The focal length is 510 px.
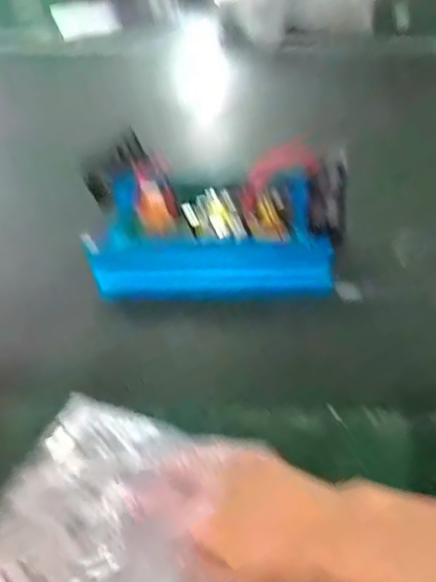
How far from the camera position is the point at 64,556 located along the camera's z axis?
365 millimetres

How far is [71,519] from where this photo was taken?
37.6cm

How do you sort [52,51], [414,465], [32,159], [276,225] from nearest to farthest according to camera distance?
[414,465]
[276,225]
[52,51]
[32,159]

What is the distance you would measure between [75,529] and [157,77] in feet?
3.654

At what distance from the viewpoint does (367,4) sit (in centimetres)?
99.5

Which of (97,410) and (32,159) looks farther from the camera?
(32,159)

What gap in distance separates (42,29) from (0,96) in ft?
0.712

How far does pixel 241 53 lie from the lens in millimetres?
1062

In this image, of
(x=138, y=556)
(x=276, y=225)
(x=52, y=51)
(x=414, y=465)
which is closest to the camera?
(x=138, y=556)

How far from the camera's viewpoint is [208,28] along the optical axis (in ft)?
3.716

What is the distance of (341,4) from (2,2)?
73.3 cm

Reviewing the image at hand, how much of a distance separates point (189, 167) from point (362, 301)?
953 millimetres

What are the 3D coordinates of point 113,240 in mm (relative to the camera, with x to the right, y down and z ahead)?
(-123, -59, 630)

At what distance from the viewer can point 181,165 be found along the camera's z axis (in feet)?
4.632

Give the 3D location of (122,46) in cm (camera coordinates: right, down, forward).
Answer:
(-21.4, -55.7, 121.7)

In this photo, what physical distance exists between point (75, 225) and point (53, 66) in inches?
16.15

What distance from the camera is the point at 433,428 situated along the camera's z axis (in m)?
0.426

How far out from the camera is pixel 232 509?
12.32 inches

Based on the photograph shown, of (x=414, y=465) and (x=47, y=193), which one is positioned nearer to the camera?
(x=414, y=465)

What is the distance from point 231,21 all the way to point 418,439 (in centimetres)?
90.3

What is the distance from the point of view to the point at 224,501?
0.317 meters

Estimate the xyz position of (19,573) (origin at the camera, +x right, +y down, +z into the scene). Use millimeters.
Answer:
(-137, 198, 364)

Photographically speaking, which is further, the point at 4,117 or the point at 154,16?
the point at 4,117
